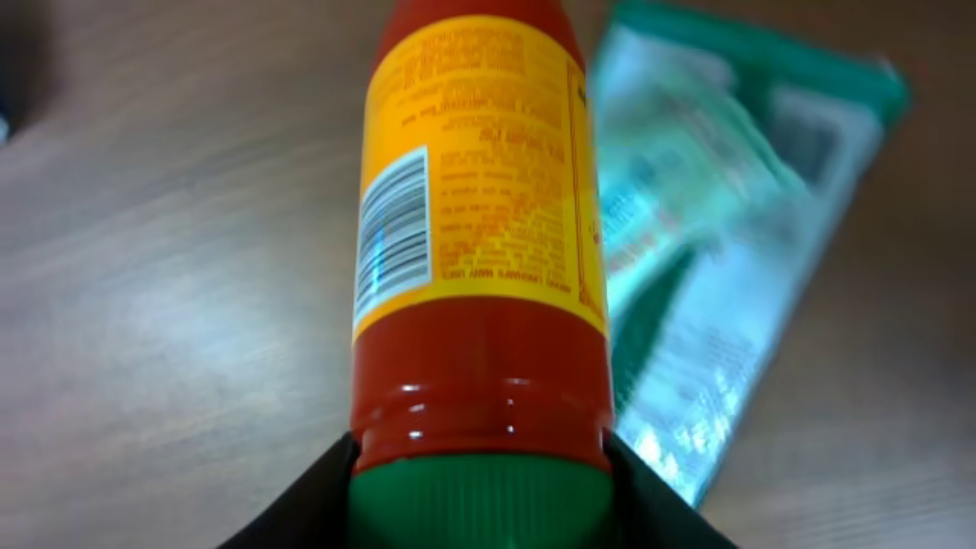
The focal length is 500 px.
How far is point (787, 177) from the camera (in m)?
0.230
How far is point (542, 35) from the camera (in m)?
0.094
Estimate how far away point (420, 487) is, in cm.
6.6
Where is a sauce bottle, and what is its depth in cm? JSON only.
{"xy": [482, 394], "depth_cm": 6.8}
